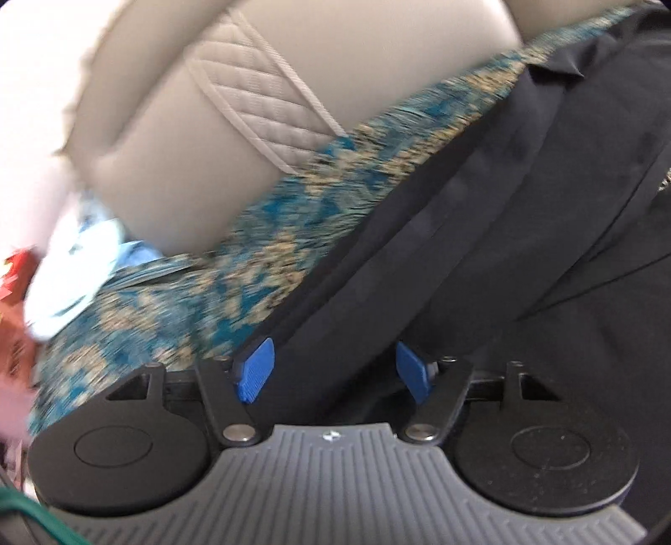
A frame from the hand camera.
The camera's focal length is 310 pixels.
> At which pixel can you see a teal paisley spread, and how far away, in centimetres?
260,260, 32.9 centimetres
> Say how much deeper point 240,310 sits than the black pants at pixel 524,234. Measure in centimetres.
roughly 16.9 centimetres
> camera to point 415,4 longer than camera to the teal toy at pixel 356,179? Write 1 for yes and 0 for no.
I can't tell, because I don't see any teal toy.
